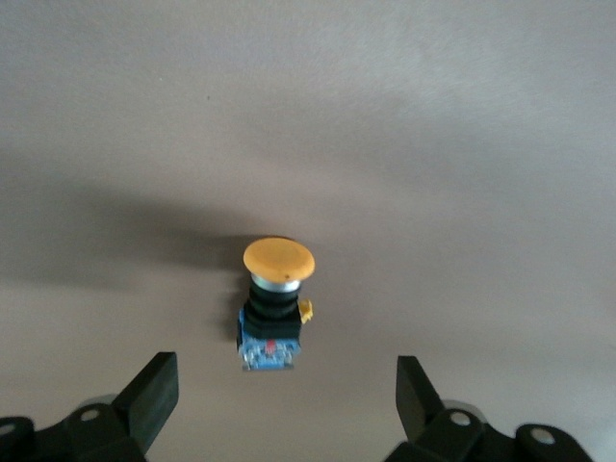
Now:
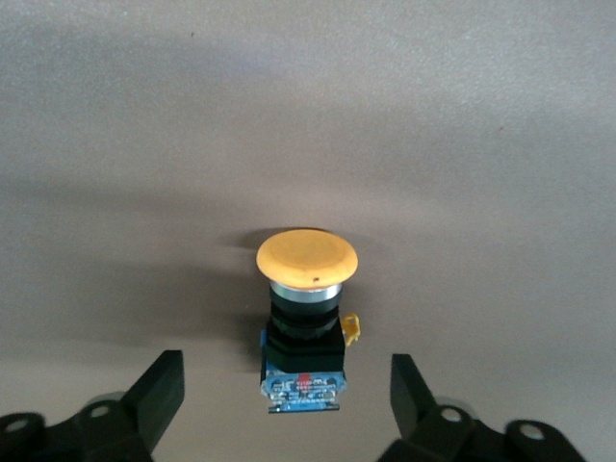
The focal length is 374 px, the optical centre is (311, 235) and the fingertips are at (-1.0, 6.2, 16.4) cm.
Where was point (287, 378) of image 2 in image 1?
[258, 345]
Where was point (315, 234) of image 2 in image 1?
[285, 242]
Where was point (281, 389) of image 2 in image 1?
[253, 353]
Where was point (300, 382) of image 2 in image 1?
[268, 348]
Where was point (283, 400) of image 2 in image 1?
[254, 361]
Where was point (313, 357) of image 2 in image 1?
[278, 330]
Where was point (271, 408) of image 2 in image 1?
[244, 367]
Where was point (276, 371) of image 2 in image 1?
[250, 339]
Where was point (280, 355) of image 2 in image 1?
[254, 328]
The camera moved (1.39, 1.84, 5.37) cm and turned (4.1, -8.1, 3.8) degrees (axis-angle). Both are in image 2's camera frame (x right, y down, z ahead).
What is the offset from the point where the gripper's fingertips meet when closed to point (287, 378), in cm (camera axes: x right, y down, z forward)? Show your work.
In image 1: (258, 345)
Lens distortion: small
Corrected for the turn = (258, 345) rotated by (-4.1, 8.1, -3.8) degrees = (319, 375)
Shift in x = 319 - 287 = 32 px
Pixels from centre = 319 - 311 = 8 px
Depth = (focal length · move right - pixels from centre · move ahead) / shift = (374 · 1.39 - 8 · 5.37) / 32 = (519.86 - 42.96) / 32 = 476.9 / 32 = 14.9 cm
Right of the camera = (x - centre x) · depth / focal length = (287 - 311) · 14.9 / 374 = -1.0 cm
Down from the camera = (y - centre y) · depth / focal length = (378 - 235) · 14.9 / 374 = 5.7 cm
Offset = (right, down, depth) - fingertips = (-1.0, 5.7, 14.9) - (-1.0, 6.2, 16.4) = (0.0, -0.5, -1.5) cm
Would closing now pinch that exact spot? yes
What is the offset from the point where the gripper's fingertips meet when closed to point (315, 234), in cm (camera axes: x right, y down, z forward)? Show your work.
In image 1: (285, 242)
Lens distortion: small
Corrected for the turn = (285, 242) rotated by (-4.1, 8.1, -3.8) degrees = (339, 269)
Shift in y = 269 - 234 = 35 px
Pixels from centre = 269 - 235 = 34 px
Depth = (focal length · move down - pixels from centre · move ahead) / shift = (374 · 1.84 - 34 · 5.37) / 35 = (688.16 - 182.58) / 35 = 505.58 / 35 = 14.4 cm
Right of the camera = (x - centre x) · depth / focal length = (315 - 311) · 14.4 / 374 = 0.2 cm
Down from the camera = (y - centre y) · depth / focal length = (234 - 235) · 14.4 / 374 = 0.0 cm
Offset = (right, down, depth) - fingertips = (0.2, 0.0, 14.4) - (-1.0, 6.2, 16.4) = (1.2, -6.2, -2.0) cm
Would closing now pinch that exact spot? no
